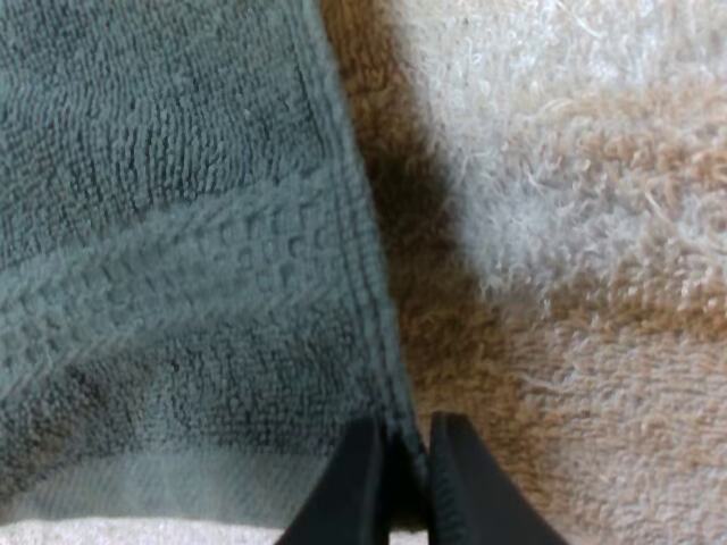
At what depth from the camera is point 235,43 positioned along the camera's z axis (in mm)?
137

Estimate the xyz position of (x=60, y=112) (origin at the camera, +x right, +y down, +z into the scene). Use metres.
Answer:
(-0.067, -0.037, 0.151)

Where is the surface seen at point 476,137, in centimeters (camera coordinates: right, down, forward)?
(2.2, -3.1, 14.7)

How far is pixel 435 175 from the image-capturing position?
0.15 m

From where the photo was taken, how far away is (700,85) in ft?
0.43

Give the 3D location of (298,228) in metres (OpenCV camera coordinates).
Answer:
(-0.015, -0.011, 0.136)

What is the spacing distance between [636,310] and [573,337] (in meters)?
0.01

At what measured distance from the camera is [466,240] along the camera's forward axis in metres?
0.15

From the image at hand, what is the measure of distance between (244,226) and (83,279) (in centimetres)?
4.1

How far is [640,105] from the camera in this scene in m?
0.14

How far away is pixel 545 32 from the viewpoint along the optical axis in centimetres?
14.0

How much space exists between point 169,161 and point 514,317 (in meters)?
0.08

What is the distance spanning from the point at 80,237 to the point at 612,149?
114 mm

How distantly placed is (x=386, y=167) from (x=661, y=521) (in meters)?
0.10

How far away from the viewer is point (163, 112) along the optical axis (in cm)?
14.5

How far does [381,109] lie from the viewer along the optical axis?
0.501ft

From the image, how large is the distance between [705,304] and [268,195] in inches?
3.52

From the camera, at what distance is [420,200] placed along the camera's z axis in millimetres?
153
